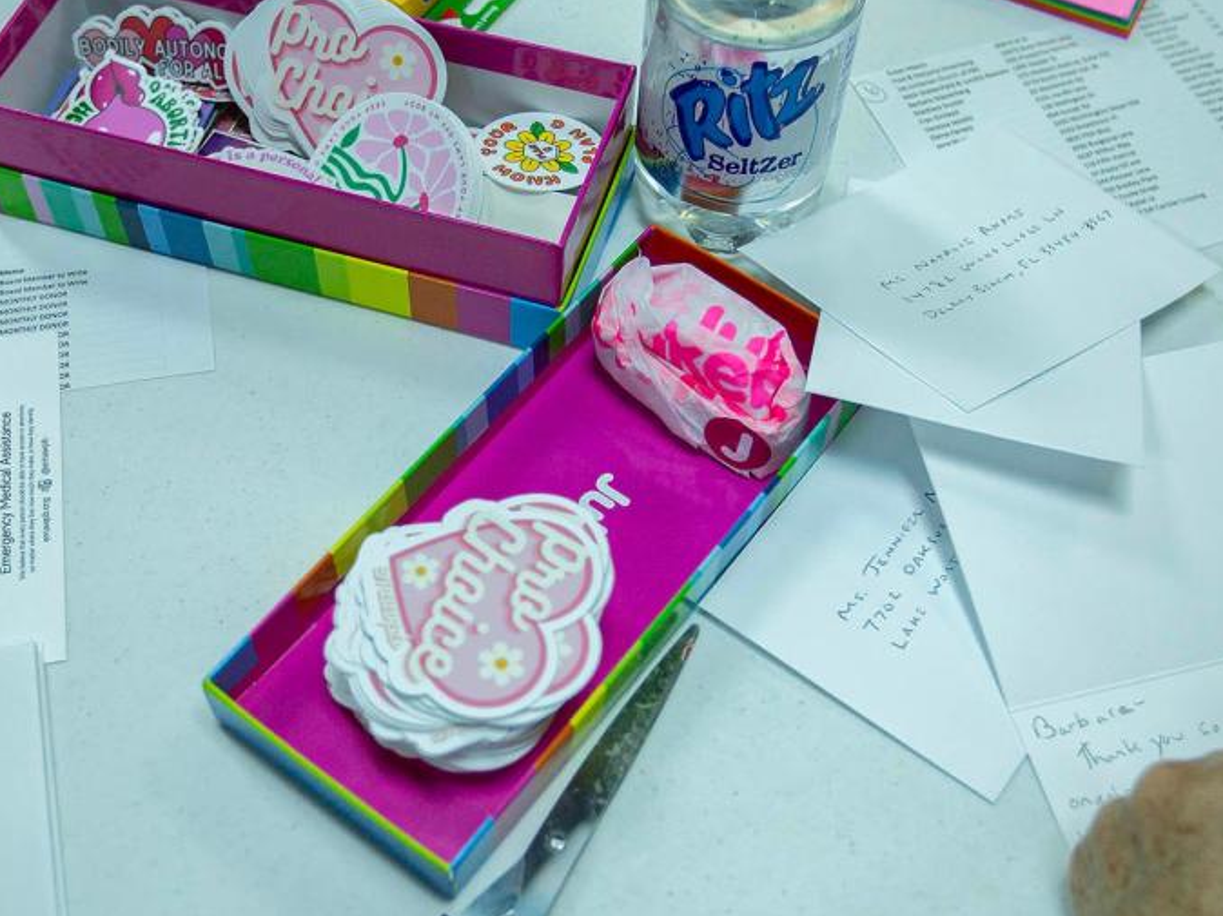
The rainbow striped box at <512, 461> is how far from the camera in cm?
=> 53.1 cm
Looking at this photo, what's the depth of the spot at pixel <287, 69> in cm?
=> 57.7 cm
What's the additional depth of the spot at pixel <175, 234> compared with the spot at pixel <434, 675> in cm?
=> 12.2 cm
distance from the spot at pixel <434, 675> to the rainbow striped box at <512, 461> in cm?
=> 10.7 cm
what depth is the spot at pixel <260, 260> at
Give it in cm.
=> 57.0 cm
What's the length of the vector from the spot at pixel <260, 260> to the spot at pixel <175, 234> in cm?
=> 3.3 cm
